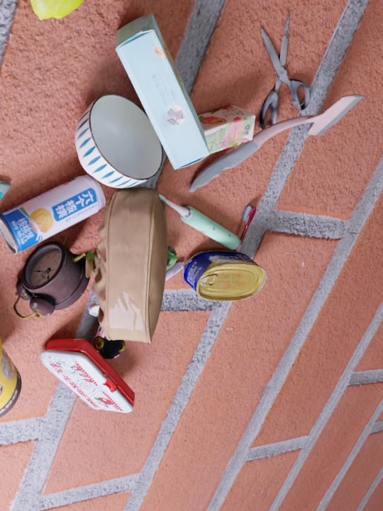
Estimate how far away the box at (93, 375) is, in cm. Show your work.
Opposite edges: (51, 339), (130, 412)
Actual span ≈ 16.8 cm
Span in pixels = √((130 - 51)² + (412 - 339)²) = 108 px
Focal length ≈ 650 px
Depth = focal length · actual span / span in pixels = 650 · 16.8 / 108 = 101.1 cm
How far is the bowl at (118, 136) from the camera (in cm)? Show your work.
Opposite edges: (116, 94), (116, 188)
Actual span ≈ 11.7 cm
Span in pixels = 188 - 94 = 94 px
Depth = focal length · actual span / span in pixels = 650 · 11.7 / 94 = 80.9 cm
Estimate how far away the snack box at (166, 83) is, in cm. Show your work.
Opposite edges: (129, 22), (193, 164)
Actual span ≈ 18.9 cm
Span in pixels = √((193 - 129)² + (164 - 22)²) = 156 px
Depth = focal length · actual span / span in pixels = 650 · 18.9 / 156 = 78.7 cm
